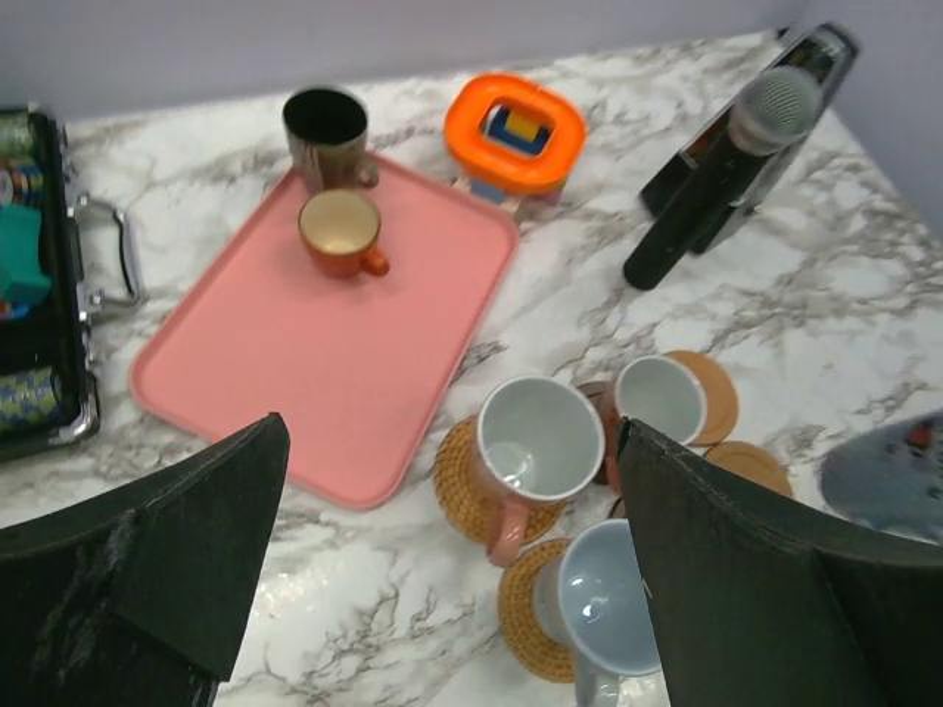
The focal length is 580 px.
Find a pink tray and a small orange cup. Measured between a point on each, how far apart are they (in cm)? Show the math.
Pink tray: at (355, 360), depth ~ 47.3 cm
Small orange cup: at (339, 221), depth ~ 46.3 cm
Gap in the image plane ~ 11.2 cm
Depth gap = 47.3 - 46.3 = 1.0 cm
Total distance = sqrt(gap in the image plane**2 + depth gap**2) = sqrt(11.2**2 + 1.0**2) = 11.2 cm
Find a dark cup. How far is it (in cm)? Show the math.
Location: (326, 121)
Edges: (319, 88), (338, 188)
Span in pixels = sqrt((338 - 319)**2 + (188 - 88)**2) = 102 px
Physical span ~ 8.2 cm
Depth = focal length * physical span / span in pixels = 580 * 8.2 / 102 = 46.6 cm
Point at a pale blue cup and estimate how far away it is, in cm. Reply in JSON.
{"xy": [591, 607], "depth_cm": 37.7}
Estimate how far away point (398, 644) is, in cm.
39.5
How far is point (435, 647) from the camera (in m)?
0.399
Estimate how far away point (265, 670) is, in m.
0.375
